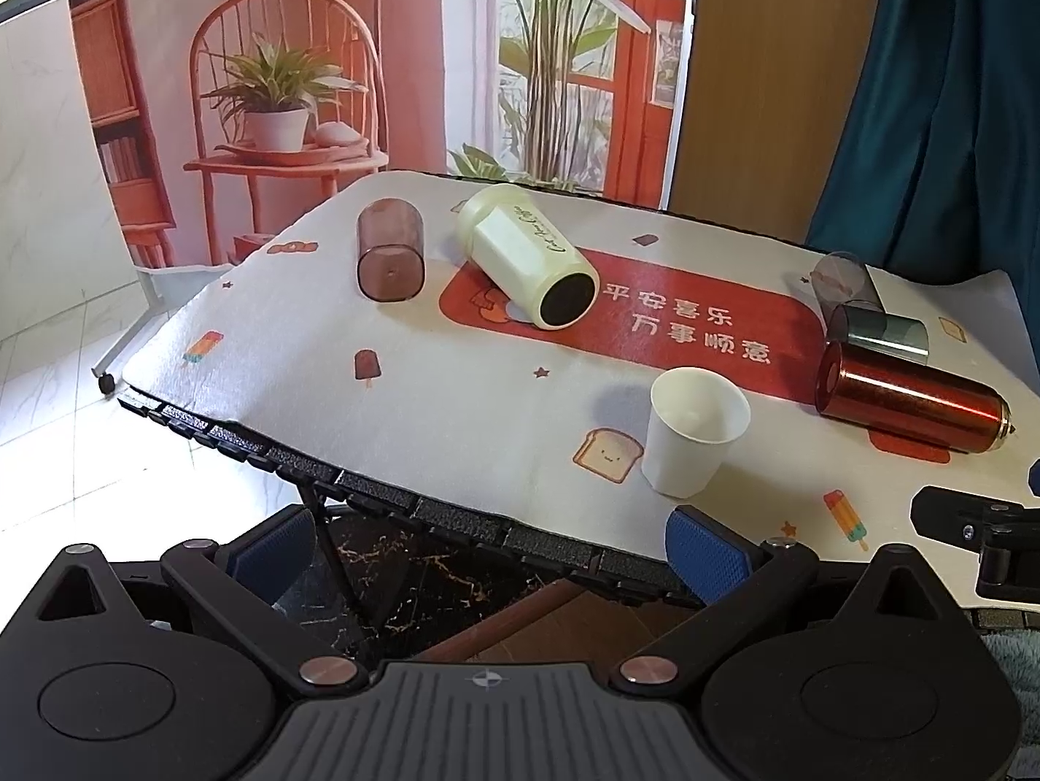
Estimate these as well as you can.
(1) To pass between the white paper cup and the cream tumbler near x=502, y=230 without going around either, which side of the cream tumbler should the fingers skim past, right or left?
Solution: Right.
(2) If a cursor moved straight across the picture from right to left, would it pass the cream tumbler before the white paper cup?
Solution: No.
